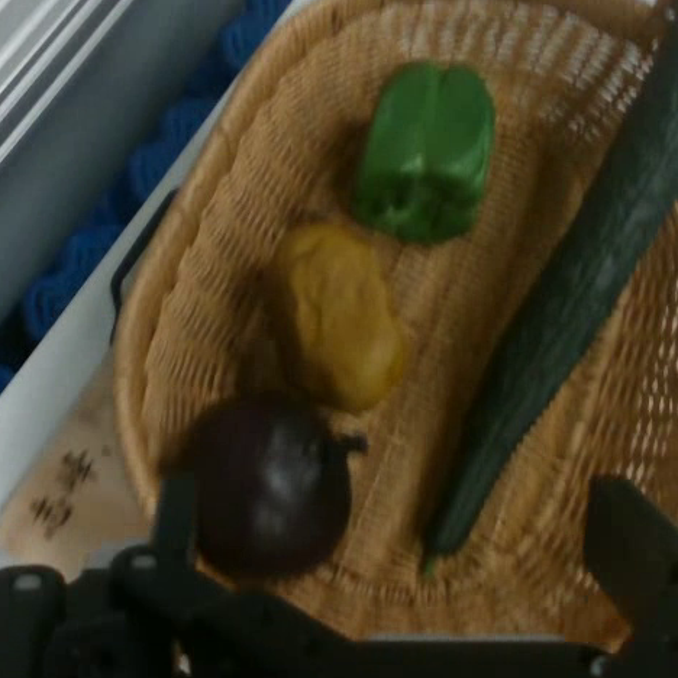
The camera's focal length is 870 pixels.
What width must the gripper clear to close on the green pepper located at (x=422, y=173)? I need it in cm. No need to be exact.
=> 6 centimetres
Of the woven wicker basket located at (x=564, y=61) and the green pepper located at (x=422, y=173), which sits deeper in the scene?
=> the woven wicker basket
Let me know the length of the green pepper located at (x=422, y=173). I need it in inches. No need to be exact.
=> 3 inches
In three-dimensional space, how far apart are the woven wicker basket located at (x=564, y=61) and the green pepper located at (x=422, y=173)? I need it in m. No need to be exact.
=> 0.14 metres
